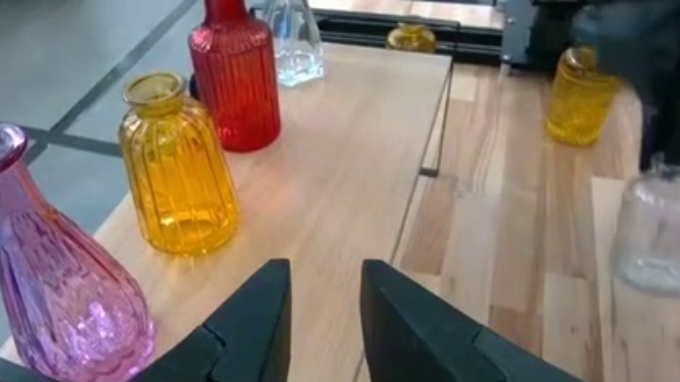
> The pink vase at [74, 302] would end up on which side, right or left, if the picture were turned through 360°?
left
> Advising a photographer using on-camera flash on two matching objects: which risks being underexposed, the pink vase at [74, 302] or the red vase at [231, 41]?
the red vase
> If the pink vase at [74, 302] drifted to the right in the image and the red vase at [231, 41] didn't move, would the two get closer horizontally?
yes
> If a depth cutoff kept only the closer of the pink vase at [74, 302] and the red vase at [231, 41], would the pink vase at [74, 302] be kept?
yes
